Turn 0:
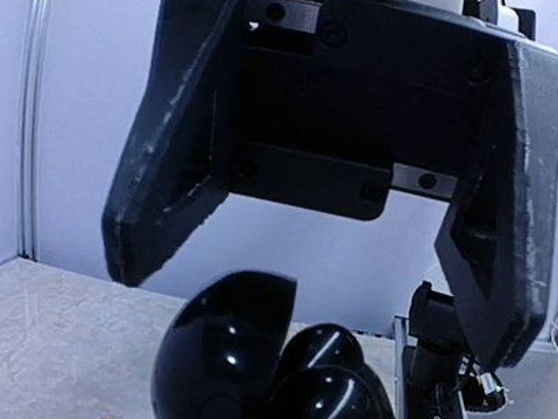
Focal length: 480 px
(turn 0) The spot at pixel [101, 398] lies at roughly 19 inches from the camera.
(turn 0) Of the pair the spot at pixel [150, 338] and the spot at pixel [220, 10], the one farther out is the spot at pixel [150, 338].
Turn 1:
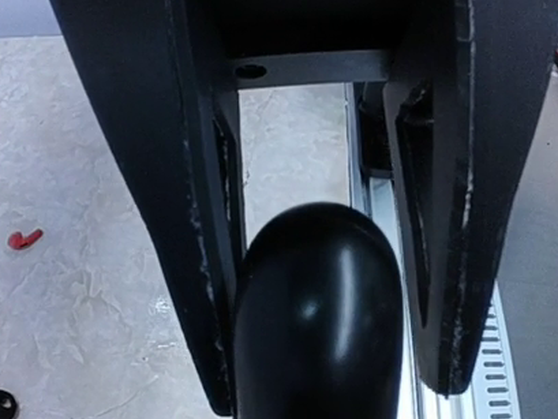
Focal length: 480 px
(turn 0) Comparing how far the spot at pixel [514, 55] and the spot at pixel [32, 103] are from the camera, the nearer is the spot at pixel [514, 55].
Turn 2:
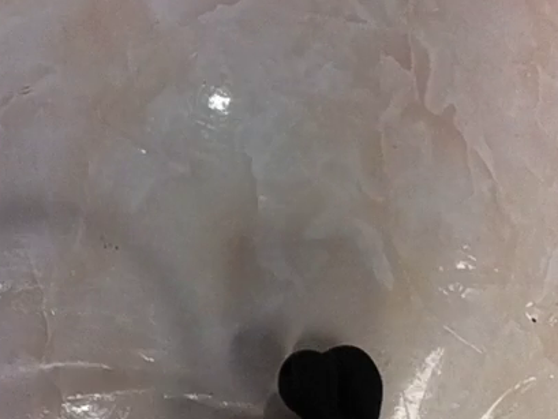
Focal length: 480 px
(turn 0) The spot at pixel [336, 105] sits 5 inches from the camera.
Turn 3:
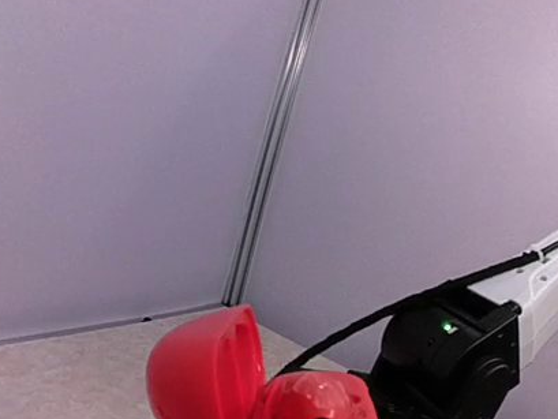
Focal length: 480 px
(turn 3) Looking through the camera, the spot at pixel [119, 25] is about 26 inches away.
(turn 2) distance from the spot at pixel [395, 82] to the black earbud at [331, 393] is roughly 4 inches
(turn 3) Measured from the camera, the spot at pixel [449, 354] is 10 inches away.
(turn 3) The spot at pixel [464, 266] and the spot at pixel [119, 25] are 27 inches apart.
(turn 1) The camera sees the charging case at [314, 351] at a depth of 2 inches.
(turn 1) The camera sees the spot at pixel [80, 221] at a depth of 16 inches.
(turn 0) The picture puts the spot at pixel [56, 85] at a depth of 33 inches.
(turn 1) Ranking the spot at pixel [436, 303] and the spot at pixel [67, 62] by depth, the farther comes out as the spot at pixel [67, 62].
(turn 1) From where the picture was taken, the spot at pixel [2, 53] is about 23 inches away.
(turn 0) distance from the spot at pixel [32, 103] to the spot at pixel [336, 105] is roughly 35 inches
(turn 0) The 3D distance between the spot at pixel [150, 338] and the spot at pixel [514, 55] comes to 24 inches.
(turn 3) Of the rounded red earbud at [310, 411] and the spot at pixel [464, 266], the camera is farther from the spot at pixel [464, 266].
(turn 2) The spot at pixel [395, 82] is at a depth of 5 inches.
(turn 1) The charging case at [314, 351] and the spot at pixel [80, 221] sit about 15 inches from each other.
